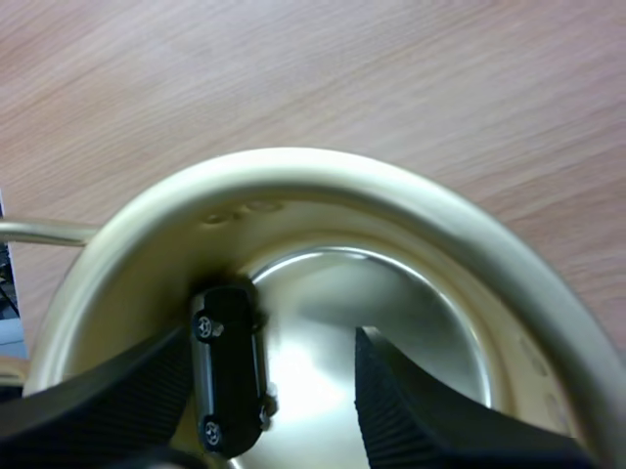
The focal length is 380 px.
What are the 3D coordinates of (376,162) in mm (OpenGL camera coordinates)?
(14, 17, -87)

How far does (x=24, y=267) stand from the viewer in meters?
0.21

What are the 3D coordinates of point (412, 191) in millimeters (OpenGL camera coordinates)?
(21, 10, -83)

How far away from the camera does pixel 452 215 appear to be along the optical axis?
7.9 centimetres

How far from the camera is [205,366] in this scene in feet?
0.46

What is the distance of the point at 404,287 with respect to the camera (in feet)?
0.47

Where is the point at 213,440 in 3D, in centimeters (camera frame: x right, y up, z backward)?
(-3.7, -7.4, -13.8)

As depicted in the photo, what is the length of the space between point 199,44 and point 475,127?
0.13 meters

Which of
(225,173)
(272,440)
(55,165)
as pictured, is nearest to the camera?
(225,173)

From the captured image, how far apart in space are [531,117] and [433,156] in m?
0.04

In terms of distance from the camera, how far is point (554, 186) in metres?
0.13

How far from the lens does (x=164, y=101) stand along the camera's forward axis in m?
0.19

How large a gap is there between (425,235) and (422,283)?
0.207ft

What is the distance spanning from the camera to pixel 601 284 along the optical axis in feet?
0.42

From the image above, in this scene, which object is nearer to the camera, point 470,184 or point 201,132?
point 470,184

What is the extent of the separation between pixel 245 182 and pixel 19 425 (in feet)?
0.22

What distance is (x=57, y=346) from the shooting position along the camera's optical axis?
0.12 meters

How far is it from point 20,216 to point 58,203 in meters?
0.03

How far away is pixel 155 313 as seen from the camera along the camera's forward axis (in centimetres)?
14.3

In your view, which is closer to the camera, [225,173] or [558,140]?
[225,173]

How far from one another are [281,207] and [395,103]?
0.07 m

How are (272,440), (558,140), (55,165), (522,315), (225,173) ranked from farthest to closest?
(55,165) → (272,440) → (558,140) → (225,173) → (522,315)

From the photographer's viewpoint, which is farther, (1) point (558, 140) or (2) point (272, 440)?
(2) point (272, 440)
